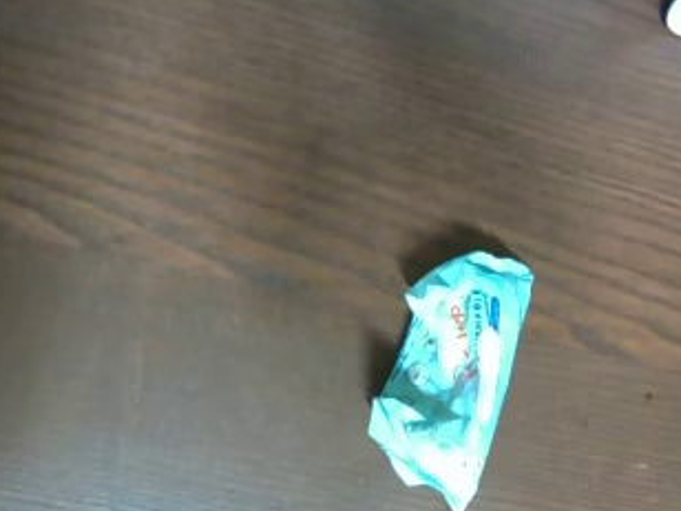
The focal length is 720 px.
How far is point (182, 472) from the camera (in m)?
0.33
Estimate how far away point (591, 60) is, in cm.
39.4
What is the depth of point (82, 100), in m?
0.34
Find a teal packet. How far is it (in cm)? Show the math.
Pixel: (436, 408)
Endpoints: (413, 485), (485, 253)
Apparent span = sqrt((485 - 413)^2 + (485 - 253)^2) = 243 px
Actual span: about 11.3 cm
Distance = focal length * actual span / apparent span = 720 * 11.3 / 243 = 33.5 cm
